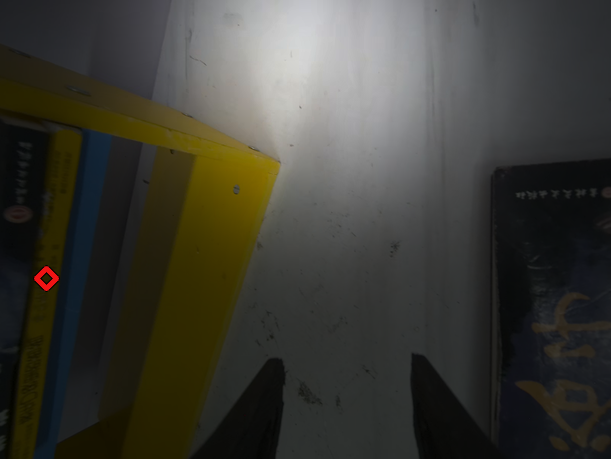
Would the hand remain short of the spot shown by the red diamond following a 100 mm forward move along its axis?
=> no
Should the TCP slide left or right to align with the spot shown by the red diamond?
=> left
